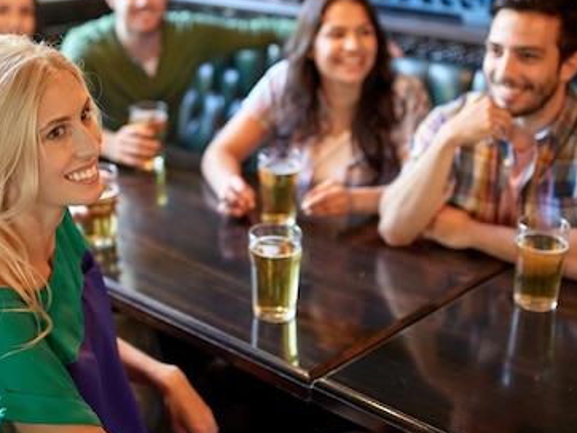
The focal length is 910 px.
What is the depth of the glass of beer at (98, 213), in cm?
199.1
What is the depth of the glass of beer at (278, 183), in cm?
208.2
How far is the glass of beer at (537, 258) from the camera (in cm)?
166.1
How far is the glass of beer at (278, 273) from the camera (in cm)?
162.7
